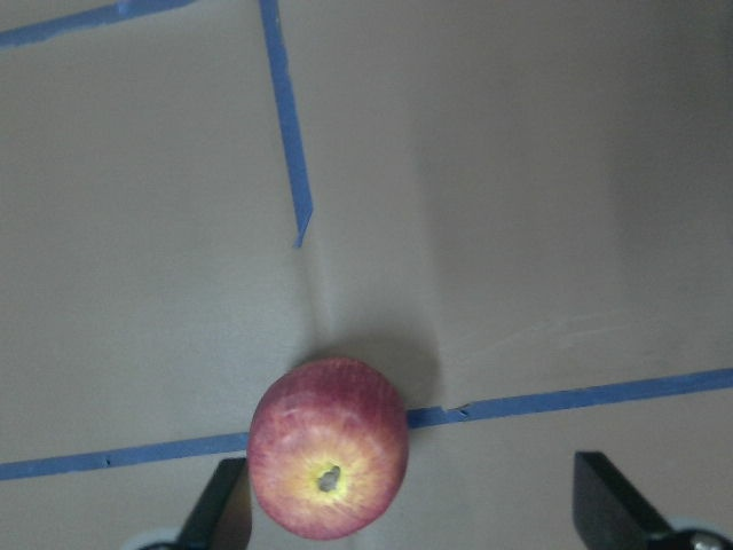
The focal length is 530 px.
Tell the distance of the fingers tips to the red apple. Use millimetres.
Answer:
75 mm.
